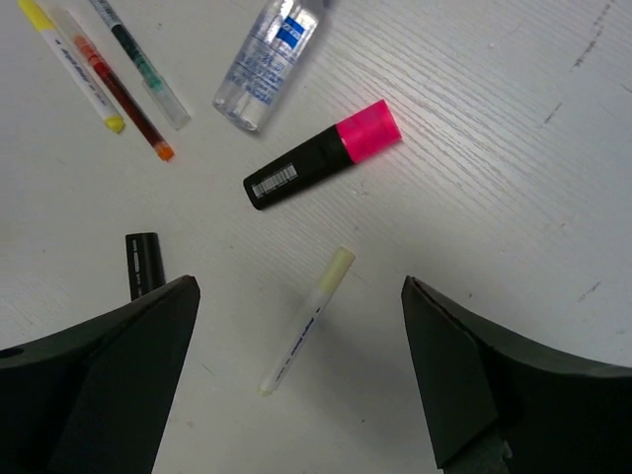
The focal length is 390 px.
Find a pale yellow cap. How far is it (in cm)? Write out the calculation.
Pixel: (339, 265)
Opposite edges: (324, 290), (348, 250)
Span in the image = sqrt((348 - 324)^2 + (290 - 250)^2) = 47 px
Actual span ≈ 3.3 cm
Depth = focal length * actual span / span in the image = 390 * 3.3 / 47 = 27.4 cm
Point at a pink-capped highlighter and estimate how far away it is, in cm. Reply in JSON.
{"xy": [320, 155], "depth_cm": 23.9}
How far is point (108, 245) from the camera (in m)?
0.31
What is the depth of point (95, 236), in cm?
30.8
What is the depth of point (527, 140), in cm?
22.1
